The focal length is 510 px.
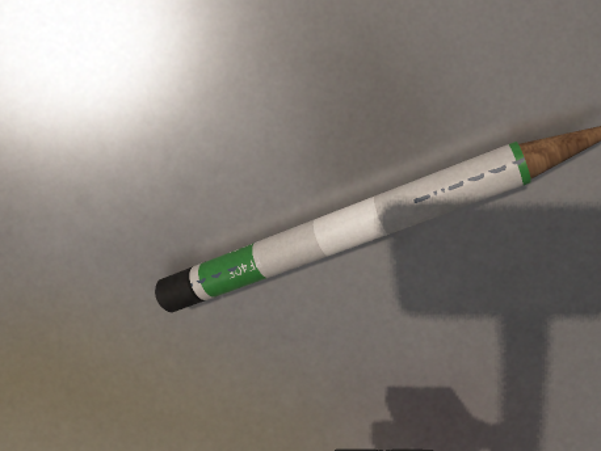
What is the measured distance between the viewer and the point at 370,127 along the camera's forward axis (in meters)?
0.13

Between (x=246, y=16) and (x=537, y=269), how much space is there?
0.10 meters

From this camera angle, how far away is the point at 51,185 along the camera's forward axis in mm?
145

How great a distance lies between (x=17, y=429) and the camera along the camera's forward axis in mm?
209

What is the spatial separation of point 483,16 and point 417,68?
17mm

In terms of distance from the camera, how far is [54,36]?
0.403 feet

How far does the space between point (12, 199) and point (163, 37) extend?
0.07 m

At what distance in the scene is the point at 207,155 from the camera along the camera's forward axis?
135 mm

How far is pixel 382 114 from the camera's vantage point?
0.407 feet

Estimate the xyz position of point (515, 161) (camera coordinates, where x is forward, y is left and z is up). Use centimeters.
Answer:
(11.7, -5.0, 1.5)

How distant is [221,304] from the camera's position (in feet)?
0.53

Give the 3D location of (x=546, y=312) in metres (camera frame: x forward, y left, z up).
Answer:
(0.152, -0.076, -0.027)

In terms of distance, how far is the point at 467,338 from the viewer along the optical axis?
0.16 meters
